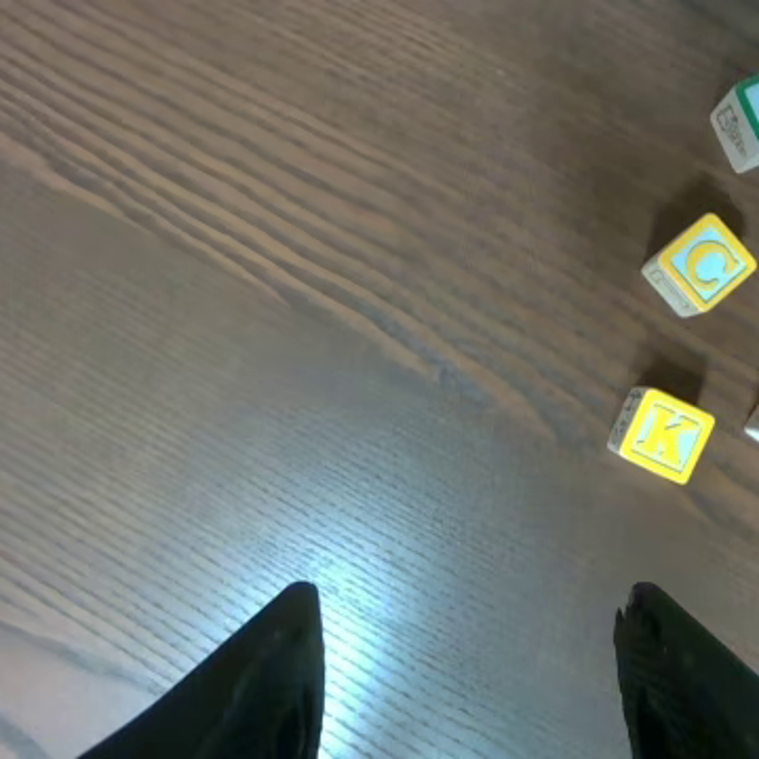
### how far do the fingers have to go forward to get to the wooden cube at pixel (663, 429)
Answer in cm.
16.7 cm along the approach axis.

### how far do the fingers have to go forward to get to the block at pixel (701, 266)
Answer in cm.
19.5 cm along the approach axis.

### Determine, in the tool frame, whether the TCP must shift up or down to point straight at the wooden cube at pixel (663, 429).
It's down in the gripper's frame.

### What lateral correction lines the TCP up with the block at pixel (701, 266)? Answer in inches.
Around 3.7 in to the right.

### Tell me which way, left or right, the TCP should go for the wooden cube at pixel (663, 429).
I'd say right.

